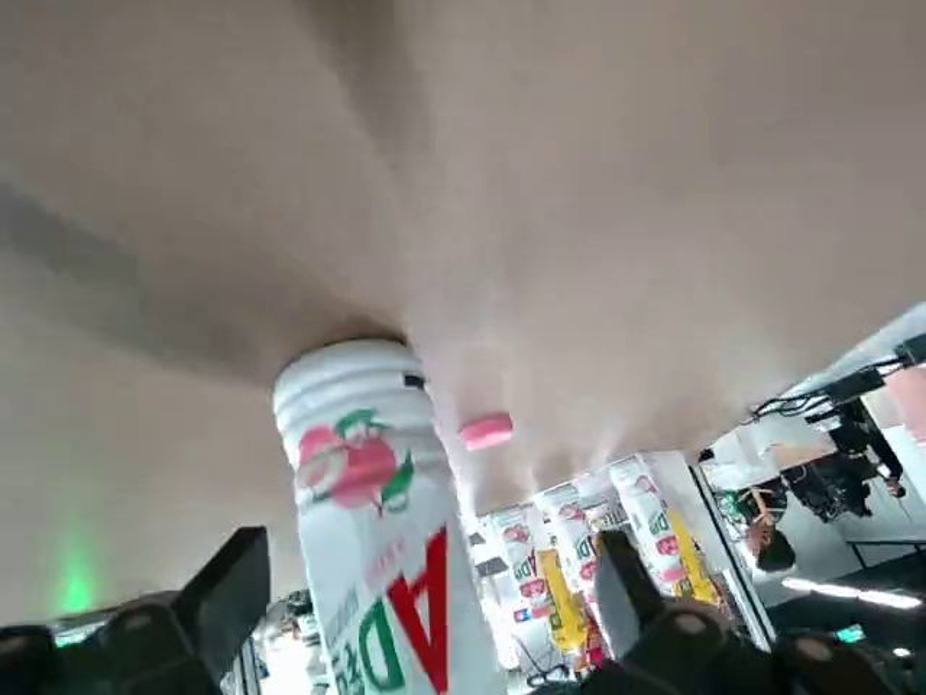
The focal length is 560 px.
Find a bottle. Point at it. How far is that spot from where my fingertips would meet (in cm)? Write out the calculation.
Where the fingertips would meet: at (435, 537), depth ≈ 15.6 cm
Bottle: at (378, 537), depth ≈ 19.4 cm
Forward = object depth - fingertip depth = 19.4 - 15.6 = 3.8 cm
Right of the fingertips ≈ -2.2 cm
Down from the fingertips ≈ 1.2 cm
Straight-line distance = sqrt(forward^2 + right^2 + down^2) = sqrt(3.8^2 + (-2.2)^2 + 1.2^2) = 4.6 cm
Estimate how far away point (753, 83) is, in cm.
15.3
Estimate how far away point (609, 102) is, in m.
0.142
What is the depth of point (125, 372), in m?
0.193
